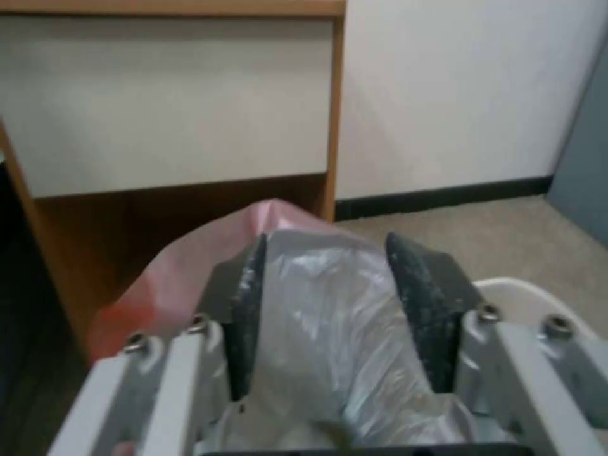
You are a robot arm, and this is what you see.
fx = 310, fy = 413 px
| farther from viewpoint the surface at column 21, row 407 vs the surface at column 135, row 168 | the surface at column 21, row 407 |
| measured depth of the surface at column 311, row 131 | 41.4 cm |
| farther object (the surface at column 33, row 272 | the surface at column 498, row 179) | the surface at column 498, row 179 |
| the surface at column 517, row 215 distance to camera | 92.8 cm |
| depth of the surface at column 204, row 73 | 35.8 cm |
